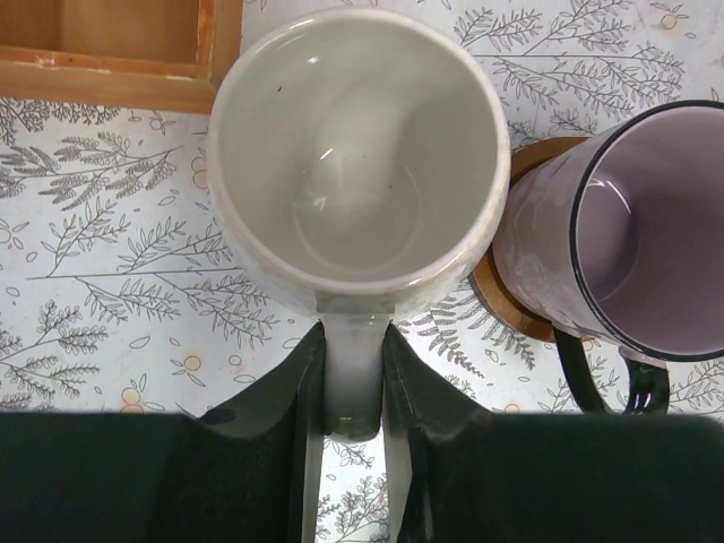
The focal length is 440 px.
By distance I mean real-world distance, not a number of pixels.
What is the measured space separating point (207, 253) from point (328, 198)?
0.314 feet

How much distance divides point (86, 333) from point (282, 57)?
0.19 metres

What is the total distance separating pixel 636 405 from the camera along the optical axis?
0.16m

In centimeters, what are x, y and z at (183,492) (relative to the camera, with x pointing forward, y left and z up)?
(3.4, 1.4, -1.7)

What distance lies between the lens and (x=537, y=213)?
0.565 ft

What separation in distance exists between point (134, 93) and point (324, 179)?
111mm

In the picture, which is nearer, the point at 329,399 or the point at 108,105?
the point at 329,399

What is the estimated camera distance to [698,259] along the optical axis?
0.19m

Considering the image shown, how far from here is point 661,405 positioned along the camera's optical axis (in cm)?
15.9

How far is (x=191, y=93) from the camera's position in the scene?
0.20 m

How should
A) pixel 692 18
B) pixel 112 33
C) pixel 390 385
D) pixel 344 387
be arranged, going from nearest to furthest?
pixel 390 385 → pixel 344 387 → pixel 112 33 → pixel 692 18

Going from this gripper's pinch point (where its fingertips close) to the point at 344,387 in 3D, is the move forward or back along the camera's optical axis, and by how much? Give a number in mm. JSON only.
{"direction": "back", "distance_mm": 29}

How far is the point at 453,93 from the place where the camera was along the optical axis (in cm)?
12.8

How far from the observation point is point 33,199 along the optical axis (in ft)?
0.73

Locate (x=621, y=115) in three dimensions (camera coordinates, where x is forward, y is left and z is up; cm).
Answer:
(24.1, -14.2, 9.0)

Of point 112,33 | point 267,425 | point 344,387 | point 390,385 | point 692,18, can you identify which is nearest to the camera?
point 267,425

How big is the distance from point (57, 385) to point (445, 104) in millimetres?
235

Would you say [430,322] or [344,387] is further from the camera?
[430,322]

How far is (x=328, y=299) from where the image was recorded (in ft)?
0.38

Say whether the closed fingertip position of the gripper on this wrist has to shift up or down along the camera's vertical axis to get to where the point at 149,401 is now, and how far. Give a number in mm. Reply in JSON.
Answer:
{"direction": "down", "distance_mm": 47}

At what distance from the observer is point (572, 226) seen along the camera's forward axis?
0.474 ft

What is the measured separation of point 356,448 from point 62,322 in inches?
6.65

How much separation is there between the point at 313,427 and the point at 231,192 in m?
0.06

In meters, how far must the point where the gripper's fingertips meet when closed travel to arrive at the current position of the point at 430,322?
0.10

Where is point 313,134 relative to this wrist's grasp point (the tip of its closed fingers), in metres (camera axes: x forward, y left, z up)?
(0.001, 0.014, 0.068)

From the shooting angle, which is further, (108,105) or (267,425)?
(108,105)

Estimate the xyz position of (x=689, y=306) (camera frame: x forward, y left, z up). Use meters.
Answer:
(0.177, -0.133, -0.011)
